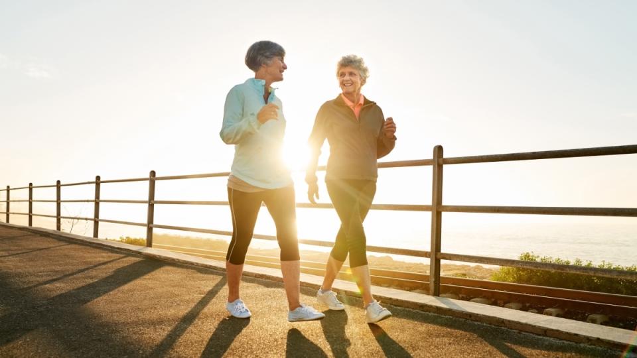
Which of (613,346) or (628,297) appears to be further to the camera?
(628,297)

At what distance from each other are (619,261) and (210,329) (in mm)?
8176

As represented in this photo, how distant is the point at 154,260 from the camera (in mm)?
6324

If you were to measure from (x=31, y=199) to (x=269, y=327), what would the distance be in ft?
45.2

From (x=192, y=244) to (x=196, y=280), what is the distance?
70.1 feet

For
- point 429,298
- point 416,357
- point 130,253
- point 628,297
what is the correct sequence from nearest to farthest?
1. point 416,357
2. point 429,298
3. point 628,297
4. point 130,253

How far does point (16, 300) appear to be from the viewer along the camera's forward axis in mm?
3725

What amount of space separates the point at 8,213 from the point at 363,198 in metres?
16.5

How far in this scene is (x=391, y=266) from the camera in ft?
39.4

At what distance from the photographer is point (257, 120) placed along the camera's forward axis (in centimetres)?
294

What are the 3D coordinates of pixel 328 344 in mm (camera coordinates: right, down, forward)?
(57, 913, 2672)

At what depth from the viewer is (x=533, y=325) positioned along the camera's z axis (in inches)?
114

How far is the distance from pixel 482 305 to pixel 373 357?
4.51ft

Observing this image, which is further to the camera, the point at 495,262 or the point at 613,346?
the point at 495,262

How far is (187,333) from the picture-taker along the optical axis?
2.82 metres

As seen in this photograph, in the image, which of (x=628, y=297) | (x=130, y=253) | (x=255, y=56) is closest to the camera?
(x=255, y=56)

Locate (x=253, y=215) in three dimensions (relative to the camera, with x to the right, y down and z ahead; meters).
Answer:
(-0.43, 0.24, 3.19)

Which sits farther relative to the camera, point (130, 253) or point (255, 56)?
point (130, 253)

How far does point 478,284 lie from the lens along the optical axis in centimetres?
621

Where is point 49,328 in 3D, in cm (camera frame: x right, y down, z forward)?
(-163, 91, 293)

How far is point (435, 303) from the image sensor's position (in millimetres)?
3482

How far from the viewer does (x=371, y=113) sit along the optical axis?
3422 mm

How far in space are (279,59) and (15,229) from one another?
453 inches
